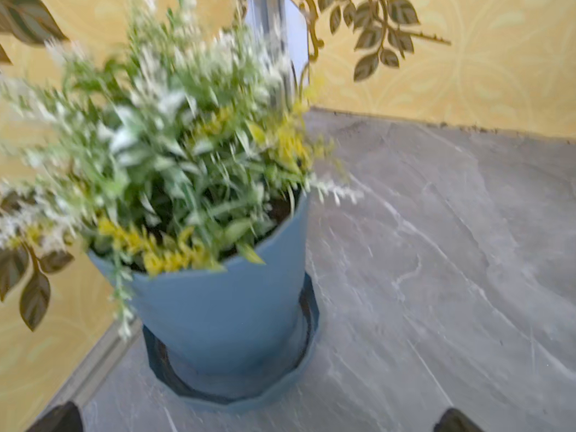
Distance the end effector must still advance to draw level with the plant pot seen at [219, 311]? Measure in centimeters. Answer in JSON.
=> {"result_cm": 8.5}
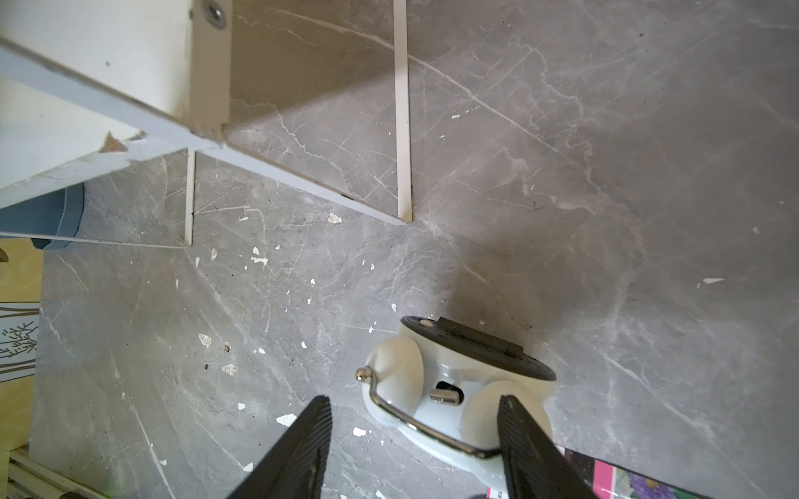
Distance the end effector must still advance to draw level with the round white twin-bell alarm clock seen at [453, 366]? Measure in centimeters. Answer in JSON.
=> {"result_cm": 2.0}
